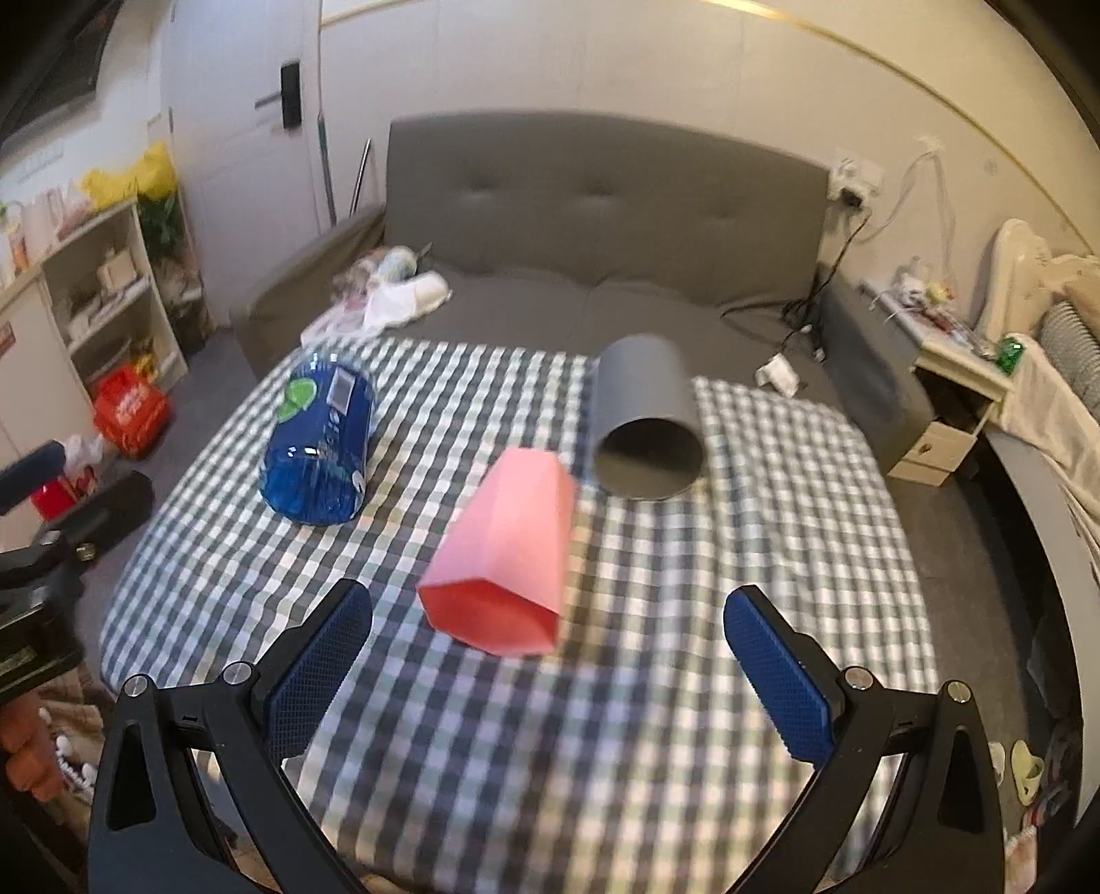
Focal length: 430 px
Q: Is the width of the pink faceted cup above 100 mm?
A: no
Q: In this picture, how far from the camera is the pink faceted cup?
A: roughly 169 mm
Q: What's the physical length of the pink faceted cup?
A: roughly 106 mm
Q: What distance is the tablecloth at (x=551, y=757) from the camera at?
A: roughly 160 mm
